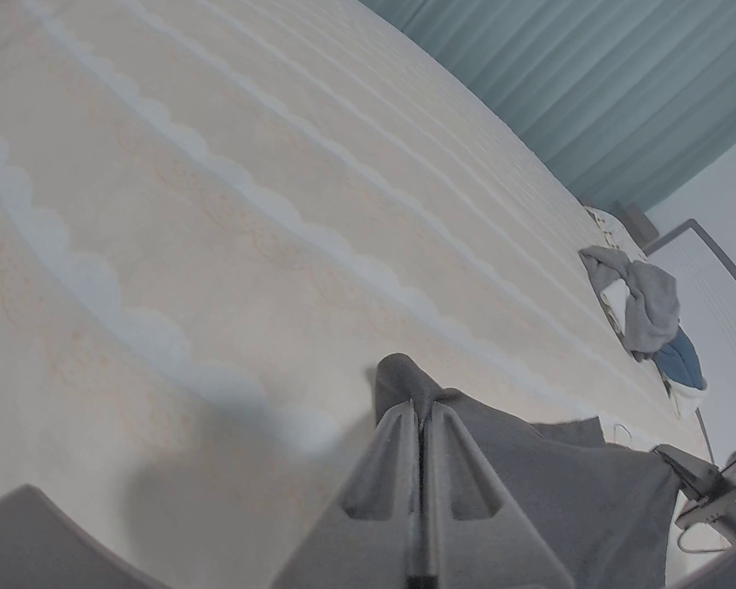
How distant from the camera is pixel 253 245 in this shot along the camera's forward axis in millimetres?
114

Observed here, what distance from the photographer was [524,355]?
178mm

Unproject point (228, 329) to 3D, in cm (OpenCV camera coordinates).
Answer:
(-4.8, 1.2, 9.4)

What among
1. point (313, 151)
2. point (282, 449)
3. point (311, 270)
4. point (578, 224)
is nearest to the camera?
point (282, 449)

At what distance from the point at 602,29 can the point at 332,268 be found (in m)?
1.618

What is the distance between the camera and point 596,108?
908mm

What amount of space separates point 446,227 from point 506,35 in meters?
1.385

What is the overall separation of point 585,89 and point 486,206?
137.2 centimetres

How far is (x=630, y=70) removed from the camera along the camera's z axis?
2.308 ft

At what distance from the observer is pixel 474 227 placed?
0.752ft

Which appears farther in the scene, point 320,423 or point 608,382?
point 608,382

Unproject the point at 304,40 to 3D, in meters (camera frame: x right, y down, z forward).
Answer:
(-0.084, -0.280, 0.246)

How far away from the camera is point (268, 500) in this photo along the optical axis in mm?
75

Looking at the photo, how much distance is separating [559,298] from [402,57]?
0.590 meters

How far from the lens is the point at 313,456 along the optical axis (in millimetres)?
88

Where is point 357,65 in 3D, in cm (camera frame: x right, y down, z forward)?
(-2.4, -27.8, 28.6)

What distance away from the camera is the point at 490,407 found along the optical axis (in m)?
0.132

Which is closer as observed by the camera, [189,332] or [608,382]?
[189,332]

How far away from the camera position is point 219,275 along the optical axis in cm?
10.1

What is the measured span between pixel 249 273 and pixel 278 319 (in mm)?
21

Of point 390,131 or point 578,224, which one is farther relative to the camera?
point 578,224

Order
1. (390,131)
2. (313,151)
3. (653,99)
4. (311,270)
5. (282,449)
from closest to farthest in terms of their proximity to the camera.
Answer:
(282,449) → (311,270) → (313,151) → (390,131) → (653,99)

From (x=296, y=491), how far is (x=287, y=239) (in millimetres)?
96
